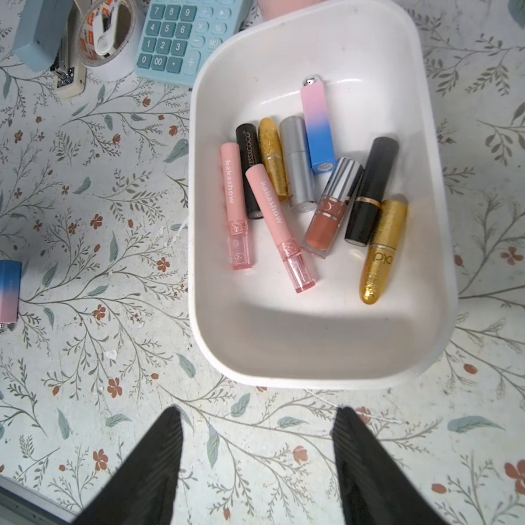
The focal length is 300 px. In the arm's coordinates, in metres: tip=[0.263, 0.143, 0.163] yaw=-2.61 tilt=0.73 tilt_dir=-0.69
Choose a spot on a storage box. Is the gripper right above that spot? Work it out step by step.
Storage box: at (440, 273)
Where the gripper would land: (307, 380)
Error right in the image ≈ 0.079 m
Error up in the image ≈ 0.057 m
Image right, in the arm's axes = (cos(yaw), sin(yaw)) = (cos(-2.61), sin(-2.61)) = (-0.862, -0.507)
Image up, in the arm's axes = (-sin(yaw), cos(yaw)) = (0.507, -0.862)
Move = error right × image right + error up × image up = 0.079 × (-0.862, -0.507) + 0.057 × (0.507, -0.862) = (-0.039, -0.089) m
Target = tip + move = (0.263, 0.143) + (-0.039, -0.089) = (0.224, 0.054) m
Length of the move = √((-0.039)² + (-0.089)²) = 0.097 m
Lined up (within 0.02 m)? 0.097 ≥ 0.02, so no
